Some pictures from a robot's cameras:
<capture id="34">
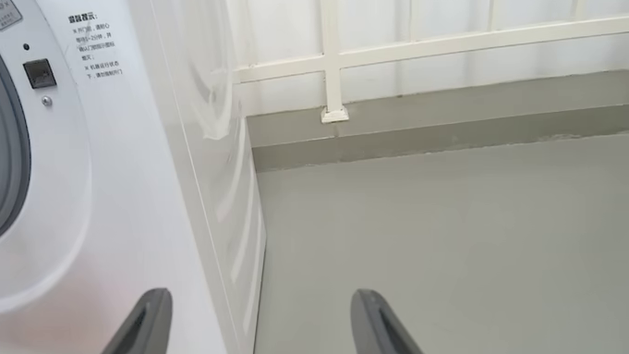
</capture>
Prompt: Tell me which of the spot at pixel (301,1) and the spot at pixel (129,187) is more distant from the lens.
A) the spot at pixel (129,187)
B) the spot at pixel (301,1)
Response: B) the spot at pixel (301,1)

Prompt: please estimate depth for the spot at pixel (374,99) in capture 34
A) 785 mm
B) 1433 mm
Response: B) 1433 mm

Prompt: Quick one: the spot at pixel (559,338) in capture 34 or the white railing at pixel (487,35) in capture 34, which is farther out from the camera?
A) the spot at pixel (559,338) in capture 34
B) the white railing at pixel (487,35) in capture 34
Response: B) the white railing at pixel (487,35) in capture 34

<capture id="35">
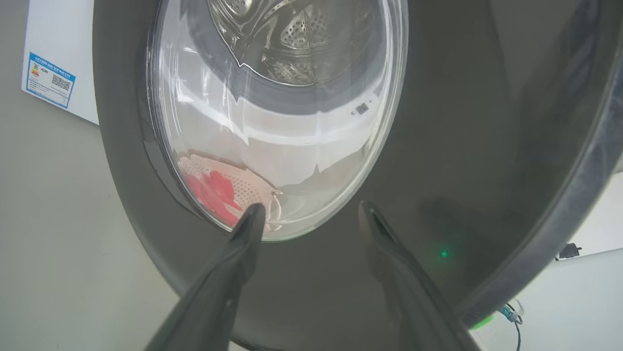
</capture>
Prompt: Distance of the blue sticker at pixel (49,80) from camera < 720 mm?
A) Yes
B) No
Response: A) Yes

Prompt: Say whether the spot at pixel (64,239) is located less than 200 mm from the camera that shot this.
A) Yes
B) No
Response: B) No

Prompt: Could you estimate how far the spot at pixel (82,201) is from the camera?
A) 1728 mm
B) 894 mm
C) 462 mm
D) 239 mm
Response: C) 462 mm

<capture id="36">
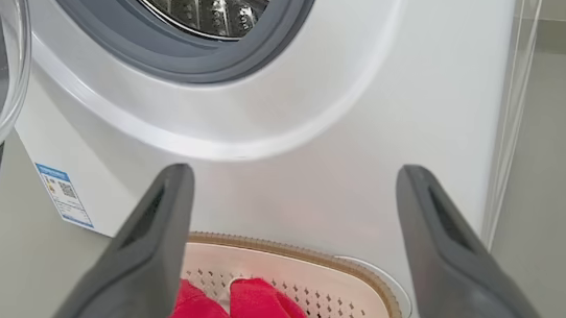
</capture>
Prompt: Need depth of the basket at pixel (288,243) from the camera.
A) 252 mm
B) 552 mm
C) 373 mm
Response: B) 552 mm

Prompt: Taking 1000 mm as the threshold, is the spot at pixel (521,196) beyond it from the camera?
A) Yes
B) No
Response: B) No

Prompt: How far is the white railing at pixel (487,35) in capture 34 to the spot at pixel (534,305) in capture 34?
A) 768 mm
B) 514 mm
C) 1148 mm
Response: A) 768 mm

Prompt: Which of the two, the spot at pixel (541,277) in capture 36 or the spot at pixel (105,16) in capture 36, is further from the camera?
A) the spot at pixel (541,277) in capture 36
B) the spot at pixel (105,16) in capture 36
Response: A) the spot at pixel (541,277) in capture 36

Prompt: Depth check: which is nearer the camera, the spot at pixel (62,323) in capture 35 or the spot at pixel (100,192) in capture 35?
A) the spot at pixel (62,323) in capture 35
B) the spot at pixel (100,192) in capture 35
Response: A) the spot at pixel (62,323) in capture 35

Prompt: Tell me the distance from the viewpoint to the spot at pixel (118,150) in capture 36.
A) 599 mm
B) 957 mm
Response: A) 599 mm

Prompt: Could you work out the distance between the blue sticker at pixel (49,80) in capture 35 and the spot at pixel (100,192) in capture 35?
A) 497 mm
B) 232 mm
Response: B) 232 mm

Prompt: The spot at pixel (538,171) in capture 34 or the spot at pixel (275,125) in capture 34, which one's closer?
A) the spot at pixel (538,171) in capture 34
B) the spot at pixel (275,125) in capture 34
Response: A) the spot at pixel (538,171) in capture 34

